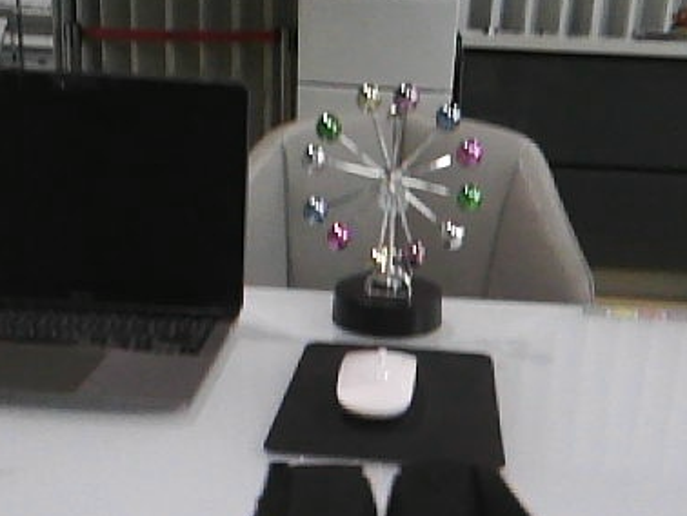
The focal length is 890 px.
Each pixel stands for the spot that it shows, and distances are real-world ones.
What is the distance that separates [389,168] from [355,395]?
250mm

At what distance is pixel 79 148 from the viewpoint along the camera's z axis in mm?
825

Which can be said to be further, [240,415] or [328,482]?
[240,415]

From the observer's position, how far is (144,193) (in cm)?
82.4

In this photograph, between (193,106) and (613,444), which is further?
(193,106)

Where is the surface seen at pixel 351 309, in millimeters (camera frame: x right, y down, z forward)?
(7, 47, 812)

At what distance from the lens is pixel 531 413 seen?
0.665m

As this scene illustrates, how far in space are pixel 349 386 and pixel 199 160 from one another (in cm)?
28.0

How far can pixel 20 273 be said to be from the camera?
844mm

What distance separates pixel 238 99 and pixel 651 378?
430 millimetres

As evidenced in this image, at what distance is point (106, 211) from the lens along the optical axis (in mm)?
830

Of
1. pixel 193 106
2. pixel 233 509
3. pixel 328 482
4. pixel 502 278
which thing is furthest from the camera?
pixel 502 278

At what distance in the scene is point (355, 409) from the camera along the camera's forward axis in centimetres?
62.8

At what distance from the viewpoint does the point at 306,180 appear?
1.065 metres

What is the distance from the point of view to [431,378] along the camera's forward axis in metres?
0.716

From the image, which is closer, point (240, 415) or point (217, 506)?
point (217, 506)

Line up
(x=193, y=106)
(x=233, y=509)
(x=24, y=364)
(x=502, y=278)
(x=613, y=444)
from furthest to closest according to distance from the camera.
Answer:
(x=502, y=278) > (x=193, y=106) > (x=24, y=364) > (x=613, y=444) > (x=233, y=509)

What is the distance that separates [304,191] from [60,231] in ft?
1.047

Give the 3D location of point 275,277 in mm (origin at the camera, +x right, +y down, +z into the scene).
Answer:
(-81, 23, 1059)

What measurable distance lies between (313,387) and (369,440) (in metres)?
0.093

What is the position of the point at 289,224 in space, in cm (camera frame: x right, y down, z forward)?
(-6.4, -4.0, 107.7)

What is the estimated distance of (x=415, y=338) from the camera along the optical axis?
2.642 feet

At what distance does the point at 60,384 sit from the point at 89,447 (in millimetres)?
87
